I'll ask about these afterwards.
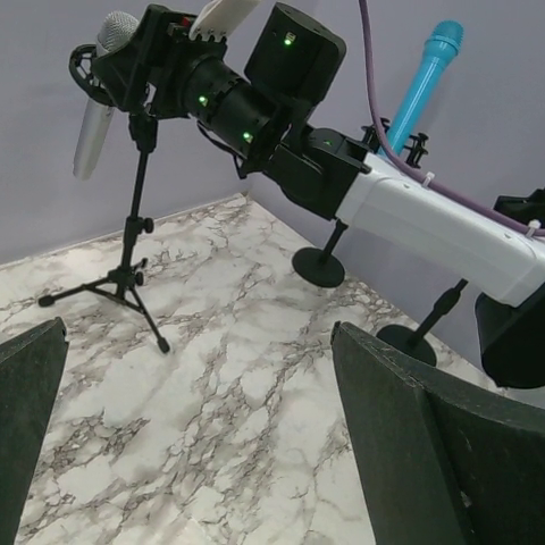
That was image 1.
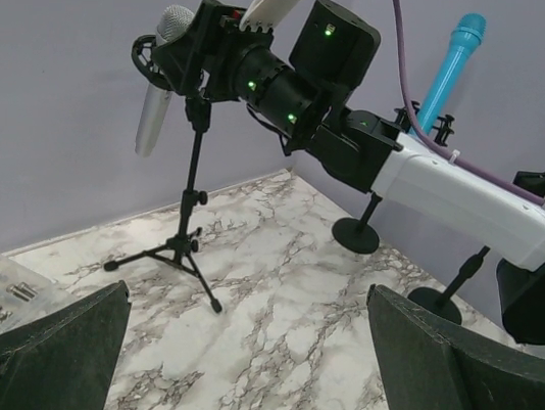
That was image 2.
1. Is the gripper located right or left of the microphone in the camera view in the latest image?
Right.
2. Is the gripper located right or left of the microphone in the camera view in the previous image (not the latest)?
Right.
